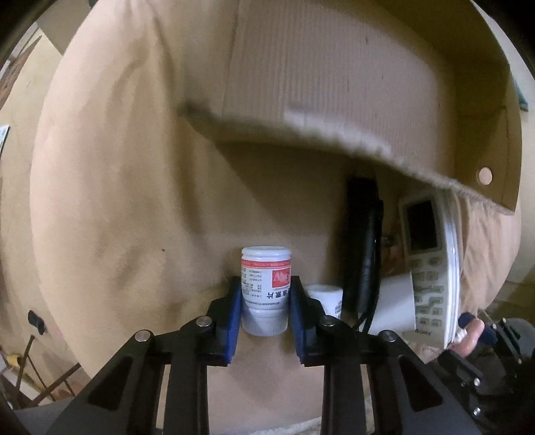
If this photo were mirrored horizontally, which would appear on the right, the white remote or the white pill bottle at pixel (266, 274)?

the white pill bottle

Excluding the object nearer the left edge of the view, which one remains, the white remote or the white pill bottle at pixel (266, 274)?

the white remote

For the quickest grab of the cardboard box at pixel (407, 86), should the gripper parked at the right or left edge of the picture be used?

right

